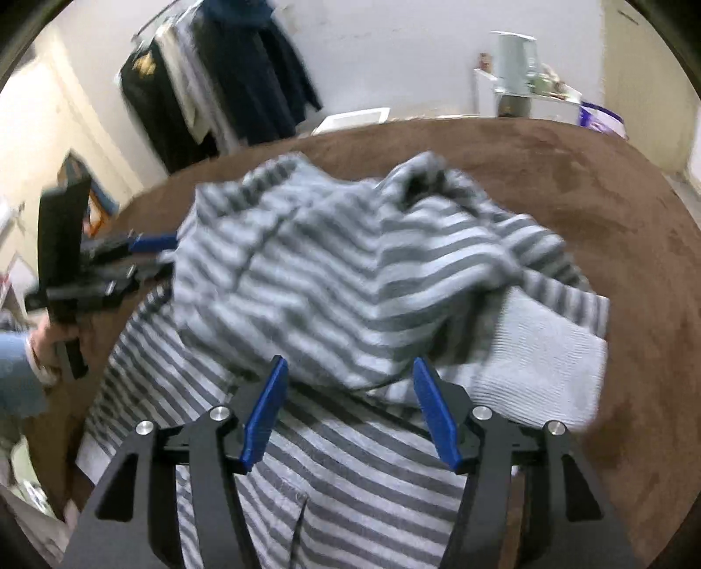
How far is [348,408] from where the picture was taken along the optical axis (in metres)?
0.174

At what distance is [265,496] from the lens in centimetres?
14.4

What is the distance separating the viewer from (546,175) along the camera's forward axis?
0.238 meters

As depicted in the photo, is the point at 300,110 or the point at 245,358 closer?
the point at 245,358

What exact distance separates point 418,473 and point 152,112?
1.357 meters

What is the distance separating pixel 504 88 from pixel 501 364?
1.072 metres

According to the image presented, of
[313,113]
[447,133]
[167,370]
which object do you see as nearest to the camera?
[167,370]

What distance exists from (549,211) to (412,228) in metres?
0.174

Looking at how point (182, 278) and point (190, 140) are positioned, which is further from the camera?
point (190, 140)

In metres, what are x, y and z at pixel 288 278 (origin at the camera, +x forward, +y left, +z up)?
(0.180, 0.040, 0.009)

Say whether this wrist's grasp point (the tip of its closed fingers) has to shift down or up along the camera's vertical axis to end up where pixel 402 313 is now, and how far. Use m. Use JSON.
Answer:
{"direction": "up", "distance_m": 0.024}

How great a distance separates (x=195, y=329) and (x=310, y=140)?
0.377m

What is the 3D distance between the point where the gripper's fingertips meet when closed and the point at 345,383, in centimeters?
3.2

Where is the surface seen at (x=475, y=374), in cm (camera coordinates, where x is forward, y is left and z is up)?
(13.8, -7.3, -4.7)

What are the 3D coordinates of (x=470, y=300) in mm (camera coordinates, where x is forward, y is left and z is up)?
(157, -76, -5)

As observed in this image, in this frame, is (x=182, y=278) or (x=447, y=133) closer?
(x=182, y=278)

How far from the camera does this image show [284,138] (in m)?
0.890

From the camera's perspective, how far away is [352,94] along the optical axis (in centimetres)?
102.7

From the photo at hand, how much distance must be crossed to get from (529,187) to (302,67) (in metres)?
1.140

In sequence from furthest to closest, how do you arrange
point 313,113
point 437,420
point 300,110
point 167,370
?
1. point 313,113
2. point 300,110
3. point 167,370
4. point 437,420

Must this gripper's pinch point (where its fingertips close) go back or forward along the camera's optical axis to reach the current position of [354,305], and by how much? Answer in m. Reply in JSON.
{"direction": "forward", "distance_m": 0.044}

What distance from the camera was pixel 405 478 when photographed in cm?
14.1

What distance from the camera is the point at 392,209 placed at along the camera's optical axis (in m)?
0.191

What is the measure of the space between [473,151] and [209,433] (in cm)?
37.5

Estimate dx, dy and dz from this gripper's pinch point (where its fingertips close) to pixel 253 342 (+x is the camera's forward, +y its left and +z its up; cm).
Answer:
(2.9, 6.0, 0.5)

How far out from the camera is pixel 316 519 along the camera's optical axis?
13.1 cm

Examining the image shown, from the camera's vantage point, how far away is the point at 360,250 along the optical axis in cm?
19.6
